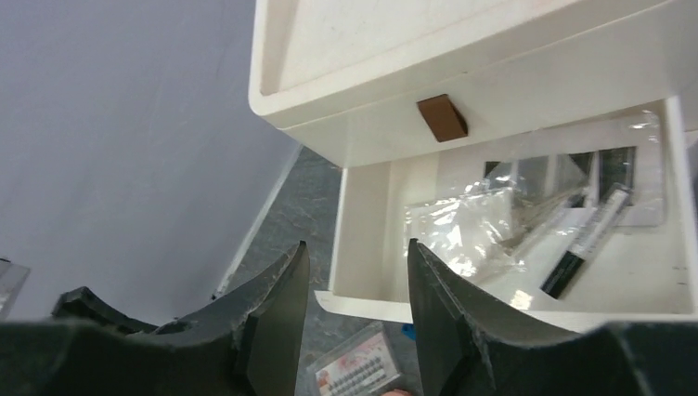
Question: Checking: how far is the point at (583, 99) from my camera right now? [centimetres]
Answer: around 22.5 cm

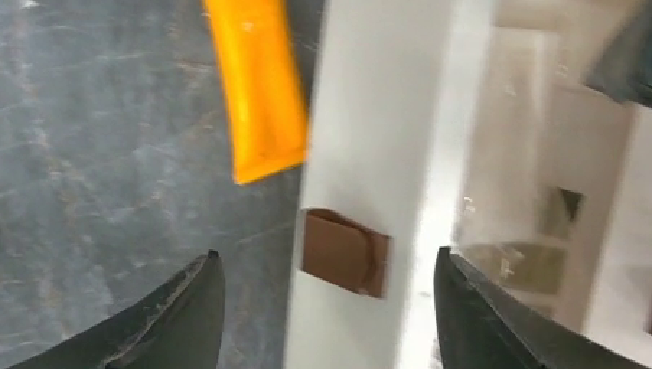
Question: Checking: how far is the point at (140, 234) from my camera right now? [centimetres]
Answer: around 29.3 cm

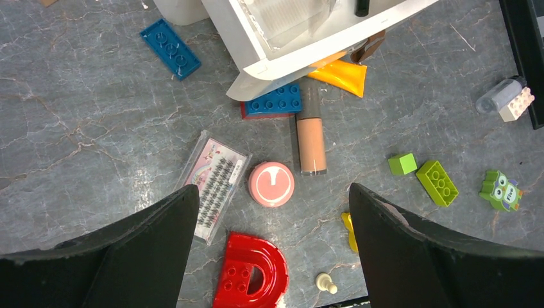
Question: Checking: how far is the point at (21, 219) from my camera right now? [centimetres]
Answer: around 26.8 cm

